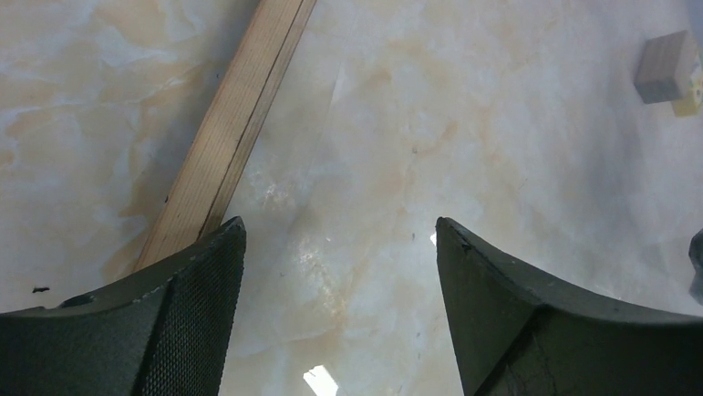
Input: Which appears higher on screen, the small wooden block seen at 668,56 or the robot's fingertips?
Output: The small wooden block seen at 668,56 is higher in the image.
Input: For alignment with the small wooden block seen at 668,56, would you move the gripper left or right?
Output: From what I can see, right.
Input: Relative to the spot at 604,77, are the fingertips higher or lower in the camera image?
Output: The fingertips are lower in the camera image.
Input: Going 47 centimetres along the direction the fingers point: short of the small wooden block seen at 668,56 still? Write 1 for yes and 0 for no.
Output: 0
